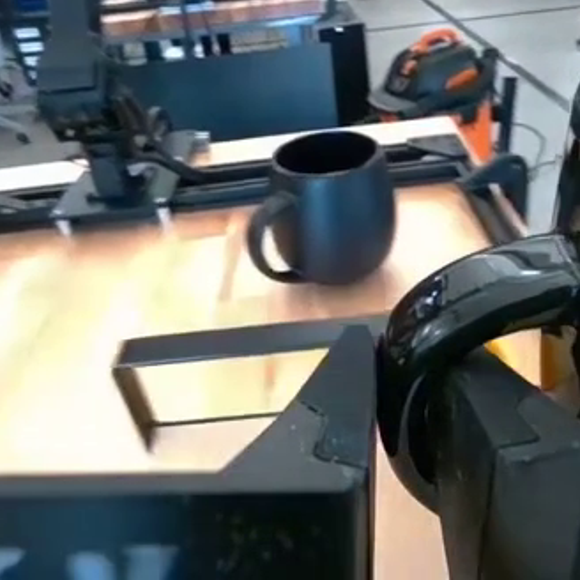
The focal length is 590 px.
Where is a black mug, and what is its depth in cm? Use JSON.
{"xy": [326, 211], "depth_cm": 43.2}
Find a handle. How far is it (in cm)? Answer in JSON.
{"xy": [280, 200], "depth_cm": 43.5}
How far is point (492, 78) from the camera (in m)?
2.14
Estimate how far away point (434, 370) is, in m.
0.09
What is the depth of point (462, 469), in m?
0.07
